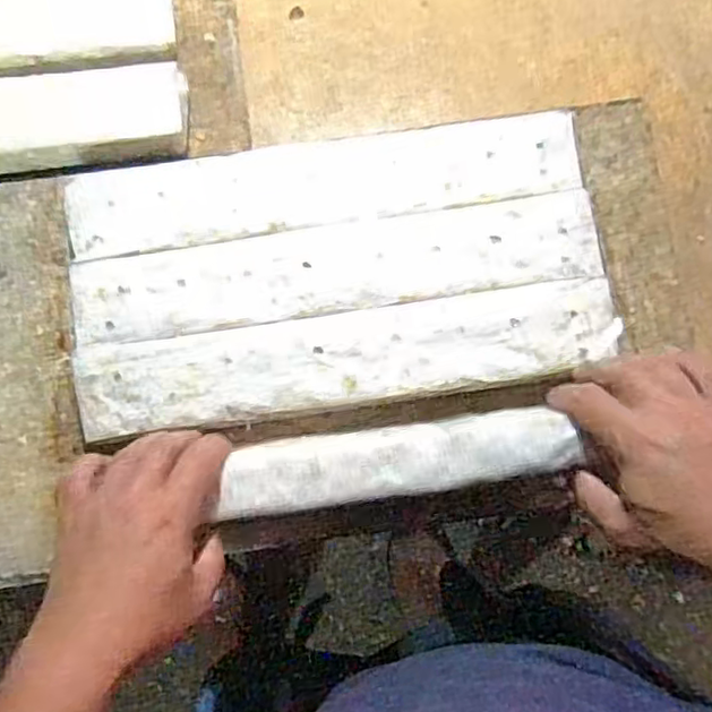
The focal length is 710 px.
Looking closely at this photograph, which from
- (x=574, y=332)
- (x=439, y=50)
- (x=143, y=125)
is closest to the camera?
(x=574, y=332)

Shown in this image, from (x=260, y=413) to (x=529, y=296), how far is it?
7.74 inches

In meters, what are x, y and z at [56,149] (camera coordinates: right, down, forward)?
(-0.232, -0.157, 0.541)

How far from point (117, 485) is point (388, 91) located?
1.318ft

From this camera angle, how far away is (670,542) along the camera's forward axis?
389 mm

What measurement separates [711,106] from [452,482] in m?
0.394

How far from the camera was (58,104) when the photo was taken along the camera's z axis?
21.22 inches

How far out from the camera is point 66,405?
1.675ft

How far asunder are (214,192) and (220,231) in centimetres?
2.9

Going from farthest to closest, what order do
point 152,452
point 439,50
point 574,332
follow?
point 439,50 → point 574,332 → point 152,452

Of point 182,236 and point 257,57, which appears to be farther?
point 257,57

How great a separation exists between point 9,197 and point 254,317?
0.727ft

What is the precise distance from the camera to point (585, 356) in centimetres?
45.9

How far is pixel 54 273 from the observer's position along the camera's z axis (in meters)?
0.530

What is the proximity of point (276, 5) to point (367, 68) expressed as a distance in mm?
95

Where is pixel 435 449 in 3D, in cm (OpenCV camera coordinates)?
(4.8, 5.9, 43.9)

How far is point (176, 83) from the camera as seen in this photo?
21.78 inches

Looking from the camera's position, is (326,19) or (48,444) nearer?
(48,444)

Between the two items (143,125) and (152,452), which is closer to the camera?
(152,452)

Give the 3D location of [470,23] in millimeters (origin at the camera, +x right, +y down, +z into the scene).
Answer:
(95, -280, 620)

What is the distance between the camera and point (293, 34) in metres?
0.615

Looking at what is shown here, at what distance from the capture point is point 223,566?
1.349ft

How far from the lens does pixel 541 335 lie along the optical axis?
0.472 m
